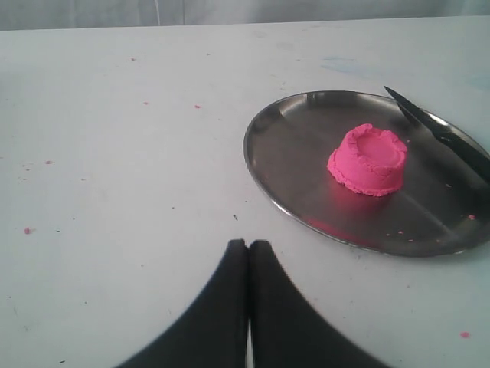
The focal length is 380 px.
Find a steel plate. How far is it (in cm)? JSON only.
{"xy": [298, 153], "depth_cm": 40.0}
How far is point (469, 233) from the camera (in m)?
0.318
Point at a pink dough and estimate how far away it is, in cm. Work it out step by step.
Pixel: (369, 160)
Opposite edges: (336, 148), (403, 172)
Size in the image = √((403 - 336)² + (172 - 148)²) = 71 px
Physical size ≈ 6.5 cm
Distance from the camera = focal length × physical size / size in the image = 380 × 6.5 / 71 = 34.8 cm
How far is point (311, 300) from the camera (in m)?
0.265
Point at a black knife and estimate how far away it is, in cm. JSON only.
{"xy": [444, 138], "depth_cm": 41.5}
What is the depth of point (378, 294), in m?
0.274
